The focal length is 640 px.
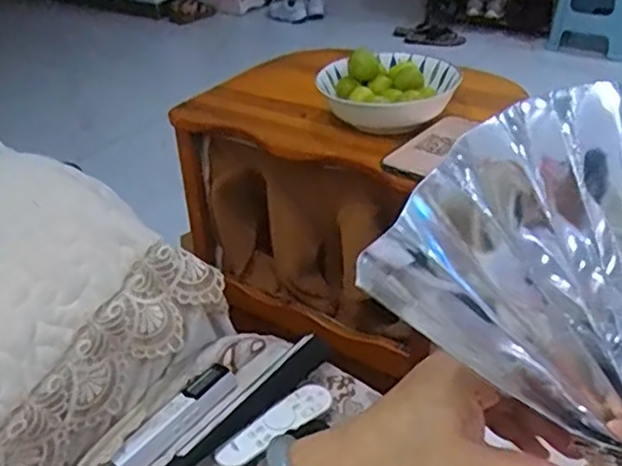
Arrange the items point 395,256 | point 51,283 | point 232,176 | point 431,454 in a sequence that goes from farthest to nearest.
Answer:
point 232,176 → point 51,283 → point 431,454 → point 395,256

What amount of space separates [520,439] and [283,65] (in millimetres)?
796

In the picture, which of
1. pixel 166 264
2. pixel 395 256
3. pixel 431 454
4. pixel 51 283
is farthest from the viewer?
pixel 166 264

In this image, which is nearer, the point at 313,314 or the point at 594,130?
the point at 594,130

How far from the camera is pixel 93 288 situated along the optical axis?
623mm

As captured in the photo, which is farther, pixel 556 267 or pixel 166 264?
pixel 166 264

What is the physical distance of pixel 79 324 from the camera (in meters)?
0.606

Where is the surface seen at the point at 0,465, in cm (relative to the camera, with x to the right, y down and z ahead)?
(-26.6, 20.0, 55.1)

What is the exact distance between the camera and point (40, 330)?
1.899ft

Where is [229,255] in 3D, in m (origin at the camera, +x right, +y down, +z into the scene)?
(-0.131, 0.036, 1.027)

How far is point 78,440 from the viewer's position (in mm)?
613

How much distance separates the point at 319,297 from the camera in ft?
3.148

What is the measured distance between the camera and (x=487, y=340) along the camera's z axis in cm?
32.8

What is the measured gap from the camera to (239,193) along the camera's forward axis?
976 mm

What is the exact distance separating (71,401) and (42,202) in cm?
20.3

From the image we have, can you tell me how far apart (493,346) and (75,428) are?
0.439m

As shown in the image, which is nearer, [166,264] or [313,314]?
[166,264]

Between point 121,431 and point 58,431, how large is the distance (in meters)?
0.077

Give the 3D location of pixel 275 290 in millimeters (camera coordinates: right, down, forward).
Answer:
(-56, 90, 1008)

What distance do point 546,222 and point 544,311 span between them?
0.152 ft

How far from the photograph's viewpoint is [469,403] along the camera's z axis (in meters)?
0.333

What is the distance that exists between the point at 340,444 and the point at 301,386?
0.360 m

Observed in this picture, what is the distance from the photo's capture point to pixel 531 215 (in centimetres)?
33.1
